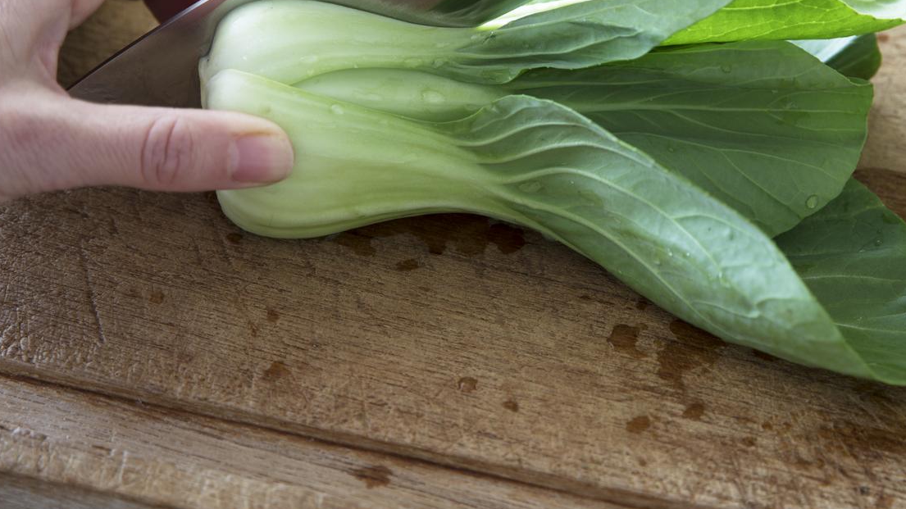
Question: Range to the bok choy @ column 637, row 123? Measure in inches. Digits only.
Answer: 16.2

